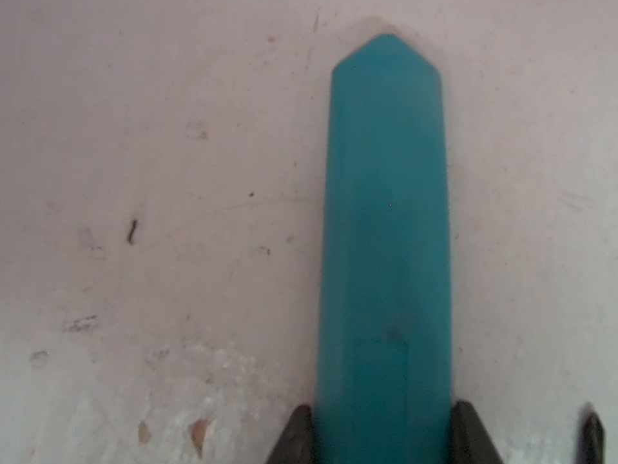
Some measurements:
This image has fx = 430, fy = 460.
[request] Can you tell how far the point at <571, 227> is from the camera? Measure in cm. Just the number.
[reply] 9.1
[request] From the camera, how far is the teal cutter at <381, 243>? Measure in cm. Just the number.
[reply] 8.4
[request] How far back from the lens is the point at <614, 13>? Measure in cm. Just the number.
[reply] 8.5
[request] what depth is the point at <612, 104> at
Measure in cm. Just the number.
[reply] 8.7
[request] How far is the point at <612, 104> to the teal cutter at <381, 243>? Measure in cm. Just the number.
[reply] 6.1
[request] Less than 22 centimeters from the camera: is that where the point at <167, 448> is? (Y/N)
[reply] Y
